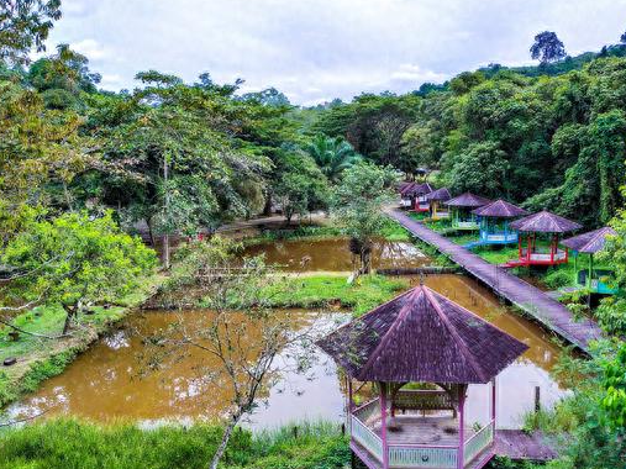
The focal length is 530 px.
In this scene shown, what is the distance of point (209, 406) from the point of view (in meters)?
12.0

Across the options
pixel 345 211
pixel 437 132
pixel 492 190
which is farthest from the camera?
pixel 437 132

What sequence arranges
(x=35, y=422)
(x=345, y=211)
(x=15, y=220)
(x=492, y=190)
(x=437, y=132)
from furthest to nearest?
(x=437, y=132) > (x=492, y=190) > (x=345, y=211) > (x=35, y=422) > (x=15, y=220)

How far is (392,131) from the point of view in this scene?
50.9m

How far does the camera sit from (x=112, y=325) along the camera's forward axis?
681 inches

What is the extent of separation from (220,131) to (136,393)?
1508 cm

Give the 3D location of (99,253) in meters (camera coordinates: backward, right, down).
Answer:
(-14.32, -5.66, 0.52)

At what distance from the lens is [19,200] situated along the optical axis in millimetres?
7579

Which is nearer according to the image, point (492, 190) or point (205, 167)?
point (205, 167)

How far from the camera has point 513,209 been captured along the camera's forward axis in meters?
24.1

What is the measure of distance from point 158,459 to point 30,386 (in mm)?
5725

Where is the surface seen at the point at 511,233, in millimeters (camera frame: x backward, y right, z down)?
(-24986, 9610, -32)

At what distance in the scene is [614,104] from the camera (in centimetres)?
2068

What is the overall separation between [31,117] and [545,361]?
12.7 meters

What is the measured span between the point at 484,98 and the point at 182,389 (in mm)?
24061

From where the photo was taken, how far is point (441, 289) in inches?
789

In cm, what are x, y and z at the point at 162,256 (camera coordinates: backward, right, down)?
(-2610, -732, 106)

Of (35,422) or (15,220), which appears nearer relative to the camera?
(15,220)

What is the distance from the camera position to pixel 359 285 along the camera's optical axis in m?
19.8

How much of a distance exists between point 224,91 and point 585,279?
73.2ft

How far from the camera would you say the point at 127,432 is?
391 inches

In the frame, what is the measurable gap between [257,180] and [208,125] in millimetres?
5214

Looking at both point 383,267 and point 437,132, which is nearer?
point 383,267
